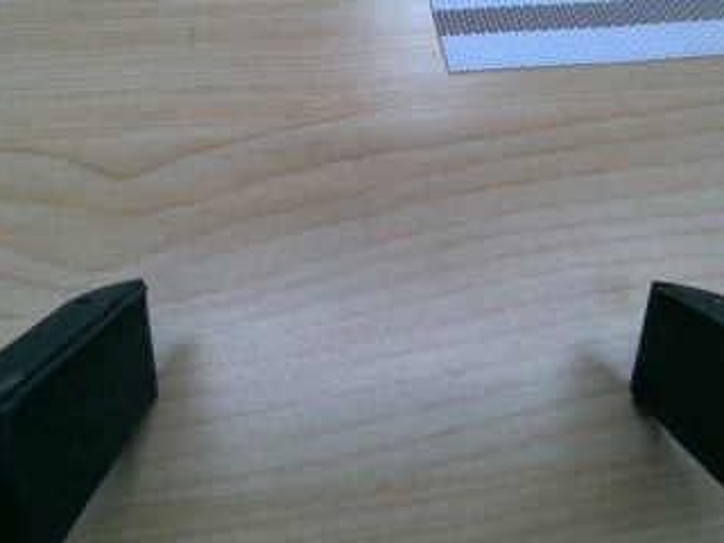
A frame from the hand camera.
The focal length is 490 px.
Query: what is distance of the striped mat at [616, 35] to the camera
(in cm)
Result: It's 17.0 cm away.
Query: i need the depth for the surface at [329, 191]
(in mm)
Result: The camera is 140 mm from the surface at [329, 191].
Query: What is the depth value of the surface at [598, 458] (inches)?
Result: Approximately 4.4 in.
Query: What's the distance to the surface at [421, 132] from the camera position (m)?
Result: It's 0.151 m away.
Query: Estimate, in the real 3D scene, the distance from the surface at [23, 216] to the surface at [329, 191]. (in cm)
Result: Straight line: 8.6 cm.
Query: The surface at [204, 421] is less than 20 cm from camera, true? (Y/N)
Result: Y
